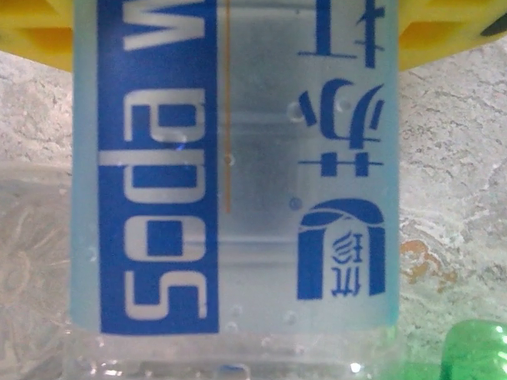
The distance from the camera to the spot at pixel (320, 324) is 0.05 m.
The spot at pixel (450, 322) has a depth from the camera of 0.10 m.
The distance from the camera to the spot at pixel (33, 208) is 0.11 m.
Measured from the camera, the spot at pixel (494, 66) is 0.09 m away.
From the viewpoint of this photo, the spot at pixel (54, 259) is 0.11 m away.
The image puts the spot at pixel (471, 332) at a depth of 0.10 m.
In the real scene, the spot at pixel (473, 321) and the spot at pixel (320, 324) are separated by 0.07 m, point to point.
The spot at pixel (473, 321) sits 0.10 m from the camera.
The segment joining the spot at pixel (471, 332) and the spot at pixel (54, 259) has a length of 0.13 m.
